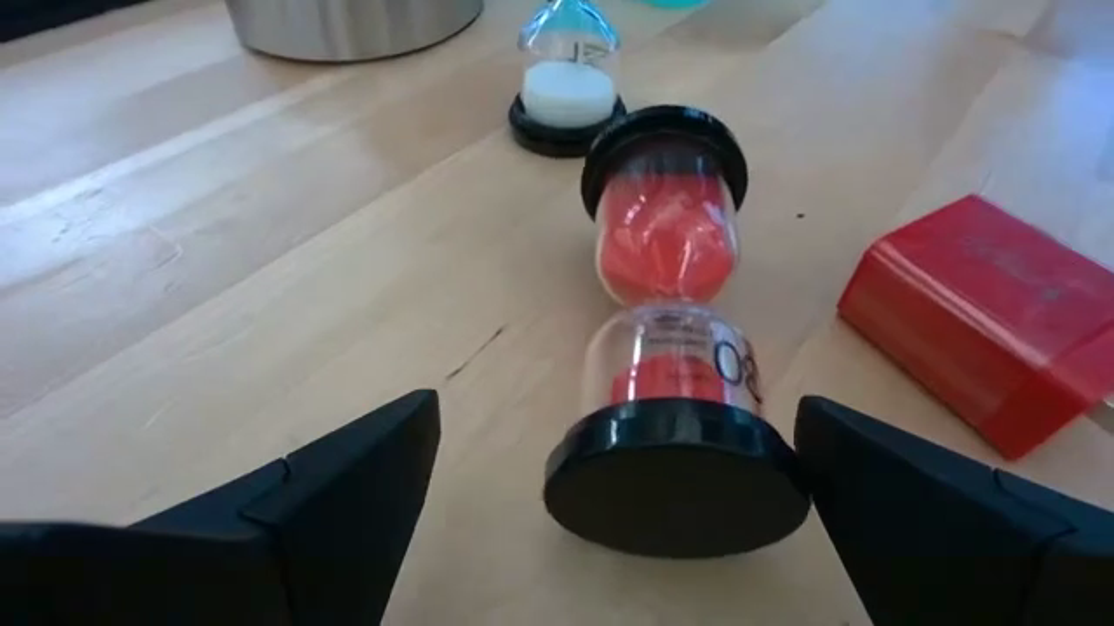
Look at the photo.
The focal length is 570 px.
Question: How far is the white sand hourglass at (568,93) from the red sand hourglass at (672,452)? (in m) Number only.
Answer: 0.155

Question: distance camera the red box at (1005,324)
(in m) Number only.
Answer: 0.123

